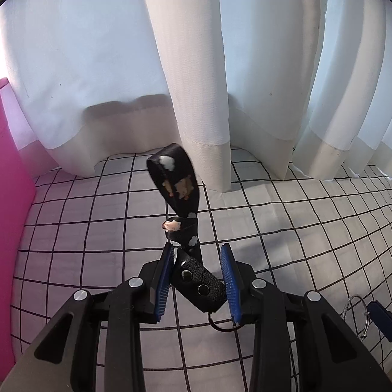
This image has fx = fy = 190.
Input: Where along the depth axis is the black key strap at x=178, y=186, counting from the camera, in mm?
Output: 102mm
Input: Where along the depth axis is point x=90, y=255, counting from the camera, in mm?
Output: 154mm
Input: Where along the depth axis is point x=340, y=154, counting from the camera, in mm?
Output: 208mm
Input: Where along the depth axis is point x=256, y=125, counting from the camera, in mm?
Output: 209mm
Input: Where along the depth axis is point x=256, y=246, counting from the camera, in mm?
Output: 171mm
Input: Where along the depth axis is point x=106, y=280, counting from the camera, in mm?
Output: 139mm
